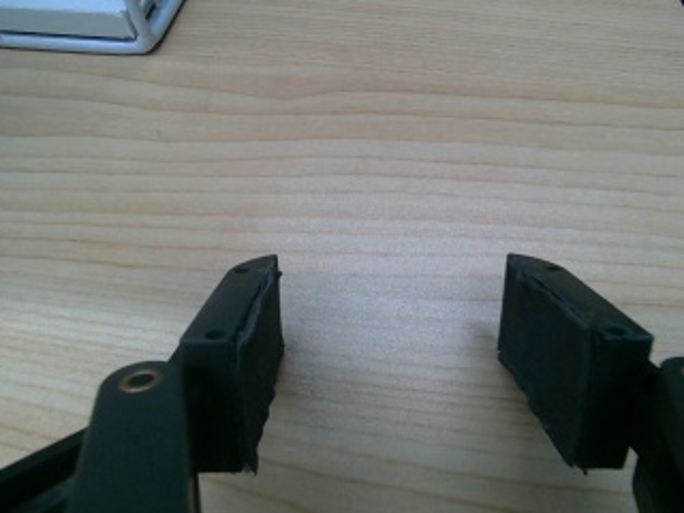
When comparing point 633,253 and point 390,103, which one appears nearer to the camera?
point 633,253

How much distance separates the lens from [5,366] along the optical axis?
0.359ft

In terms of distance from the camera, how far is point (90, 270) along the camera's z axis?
0.123 m

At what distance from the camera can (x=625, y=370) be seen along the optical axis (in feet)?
0.212

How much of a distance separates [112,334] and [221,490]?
4.7cm

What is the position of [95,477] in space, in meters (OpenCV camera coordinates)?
(-0.025, 0.023, 0.048)

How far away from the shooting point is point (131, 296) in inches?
4.67

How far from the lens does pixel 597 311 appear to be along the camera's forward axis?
0.070m

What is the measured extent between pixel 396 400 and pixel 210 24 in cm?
15.4

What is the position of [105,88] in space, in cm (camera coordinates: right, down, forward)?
(-8.0, -5.7, 15.9)

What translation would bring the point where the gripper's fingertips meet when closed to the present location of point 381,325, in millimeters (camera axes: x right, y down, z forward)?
(-2, 11, 2)

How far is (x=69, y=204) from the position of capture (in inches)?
5.28

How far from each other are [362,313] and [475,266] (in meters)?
0.033

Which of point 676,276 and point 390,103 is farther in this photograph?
point 390,103

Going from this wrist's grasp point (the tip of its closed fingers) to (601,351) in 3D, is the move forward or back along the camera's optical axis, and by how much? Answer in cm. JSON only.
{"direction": "back", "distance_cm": 4.8}

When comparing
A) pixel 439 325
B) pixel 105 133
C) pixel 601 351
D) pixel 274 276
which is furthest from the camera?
pixel 105 133

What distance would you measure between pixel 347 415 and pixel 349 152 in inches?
3.07

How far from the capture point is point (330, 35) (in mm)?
173

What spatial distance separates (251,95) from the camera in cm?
15.7

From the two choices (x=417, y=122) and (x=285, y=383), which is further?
(x=417, y=122)

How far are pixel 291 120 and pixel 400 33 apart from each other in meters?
0.060

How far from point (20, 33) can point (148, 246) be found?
0.348ft

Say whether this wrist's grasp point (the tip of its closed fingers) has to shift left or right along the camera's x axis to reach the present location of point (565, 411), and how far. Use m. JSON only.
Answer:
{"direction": "right", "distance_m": 0.024}

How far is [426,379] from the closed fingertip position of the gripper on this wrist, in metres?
0.024

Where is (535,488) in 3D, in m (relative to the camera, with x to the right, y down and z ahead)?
(0.040, 0.048, 0.095)

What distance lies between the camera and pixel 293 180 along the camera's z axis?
13.7 centimetres

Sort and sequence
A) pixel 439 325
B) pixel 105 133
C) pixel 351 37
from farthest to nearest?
pixel 351 37, pixel 105 133, pixel 439 325
